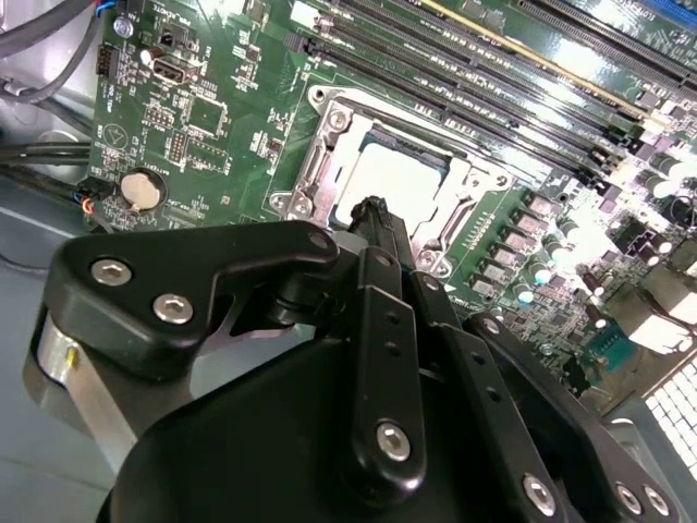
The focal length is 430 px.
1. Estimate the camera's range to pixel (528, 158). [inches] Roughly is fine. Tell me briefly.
Along the camera's viewing axis, pixel (528, 158) is 8 inches out.
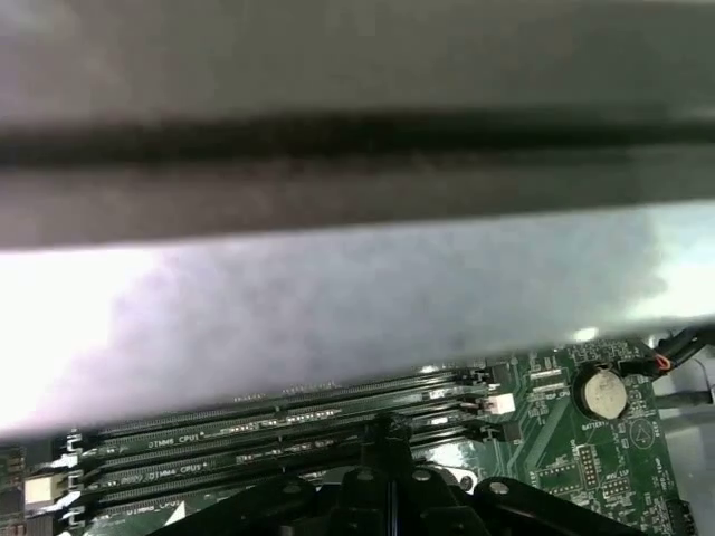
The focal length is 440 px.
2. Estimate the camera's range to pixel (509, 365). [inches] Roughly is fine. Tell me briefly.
Along the camera's viewing axis, pixel (509, 365) is 7 inches out.
